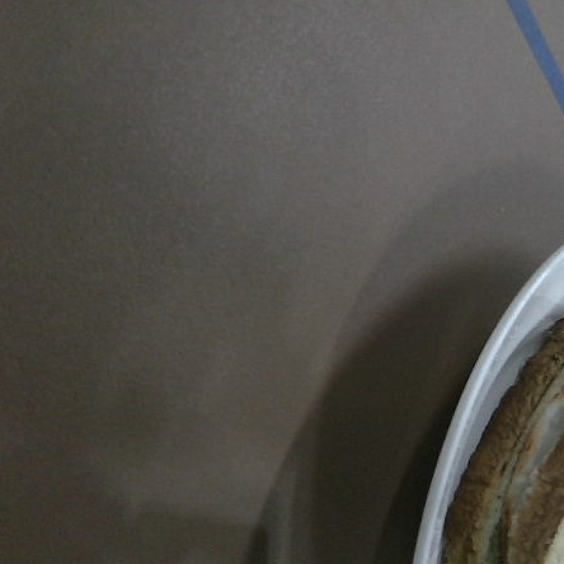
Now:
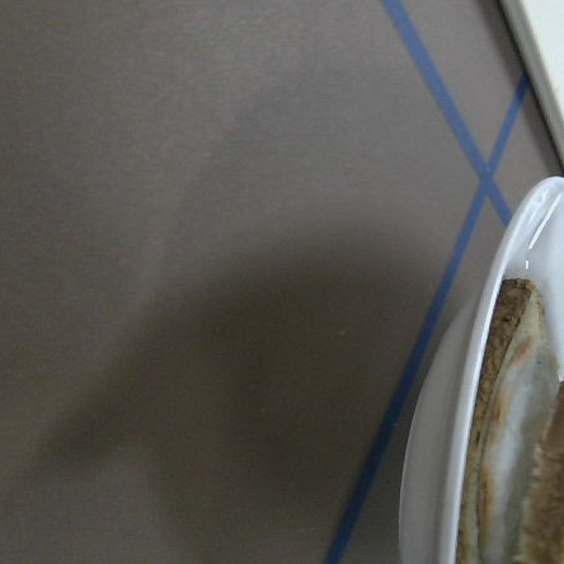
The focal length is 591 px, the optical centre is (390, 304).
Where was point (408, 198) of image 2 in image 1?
[553, 233]
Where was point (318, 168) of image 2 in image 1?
[483, 217]
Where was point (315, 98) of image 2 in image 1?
[482, 153]
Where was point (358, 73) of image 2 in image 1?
[516, 122]
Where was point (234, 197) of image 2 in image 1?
[420, 254]
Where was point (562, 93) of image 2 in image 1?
out of view
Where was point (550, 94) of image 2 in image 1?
out of view
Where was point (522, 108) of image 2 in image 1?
out of view
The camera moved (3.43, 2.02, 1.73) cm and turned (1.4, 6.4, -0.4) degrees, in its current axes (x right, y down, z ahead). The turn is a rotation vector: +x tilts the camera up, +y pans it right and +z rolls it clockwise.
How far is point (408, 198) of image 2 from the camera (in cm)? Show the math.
Same point in image 1: (553, 233)
Lens distortion: small
Without the rotation = (553, 233) rotated by (-1.4, -6.4, 0.4) degrees = (484, 250)
Disparity in x = 484 − 408 = 76 px
Pixels from centre = 484 − 390 = 94 px
Depth = (focal length × move right − pixels from centre × move ahead) / disparity = (591 × 3.43 − 94 × 1.73) / 76 = (2027.13 − 162.62) / 76 = 1864.51 / 76 = 24.5 cm
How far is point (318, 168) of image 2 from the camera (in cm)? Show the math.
Same point in image 1: (483, 217)
Lens distortion: small
Without the rotation = (483, 217) rotated by (-1.4, -6.4, 0.4) degrees = (417, 233)
Disparity in x = 417 − 318 = 99 px
Pixels from centre = 417 − 390 = 27 px
Depth = (focal length × move right − pixels from centre × move ahead) / disparity = (591 × 3.43 − 27 × 1.73) / 99 = (2027.13 − 46.71) / 99 = 1980.42 / 99 = 20.0 cm
